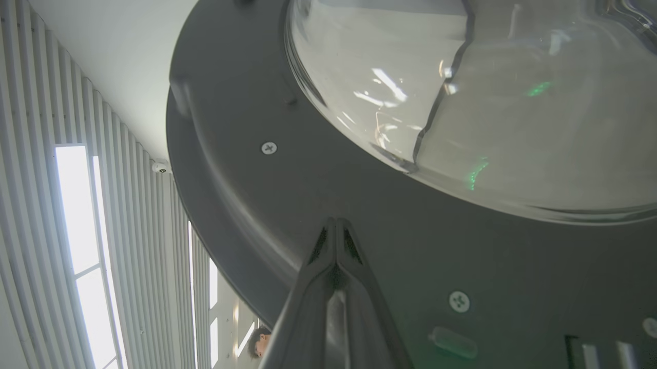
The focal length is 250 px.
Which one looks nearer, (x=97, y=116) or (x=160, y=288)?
(x=97, y=116)

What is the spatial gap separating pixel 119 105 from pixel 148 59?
0.79m

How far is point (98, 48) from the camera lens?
175.2 centimetres

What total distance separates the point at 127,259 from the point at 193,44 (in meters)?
3.40

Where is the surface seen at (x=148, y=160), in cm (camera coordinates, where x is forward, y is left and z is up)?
(286.5, 206.3, 27.3)

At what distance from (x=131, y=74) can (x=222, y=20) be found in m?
2.46

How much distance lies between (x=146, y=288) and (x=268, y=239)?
3.71 m

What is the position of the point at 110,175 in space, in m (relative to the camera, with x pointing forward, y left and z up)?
(2.433, 2.143, 0.088)

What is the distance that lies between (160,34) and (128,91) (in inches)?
31.53

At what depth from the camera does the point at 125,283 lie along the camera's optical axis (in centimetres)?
264.9

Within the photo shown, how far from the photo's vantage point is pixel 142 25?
5.225 feet

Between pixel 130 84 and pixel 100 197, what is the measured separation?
1118mm

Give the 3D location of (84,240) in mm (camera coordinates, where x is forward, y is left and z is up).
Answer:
(2158, 2160, -506)

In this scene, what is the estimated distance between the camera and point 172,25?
1.59 m

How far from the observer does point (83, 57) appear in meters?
1.82

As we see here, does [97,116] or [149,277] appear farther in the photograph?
[149,277]

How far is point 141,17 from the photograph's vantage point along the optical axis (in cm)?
154.2

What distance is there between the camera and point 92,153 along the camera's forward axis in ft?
7.17

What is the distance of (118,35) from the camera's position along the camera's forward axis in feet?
5.45

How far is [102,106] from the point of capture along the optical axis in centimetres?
225.5
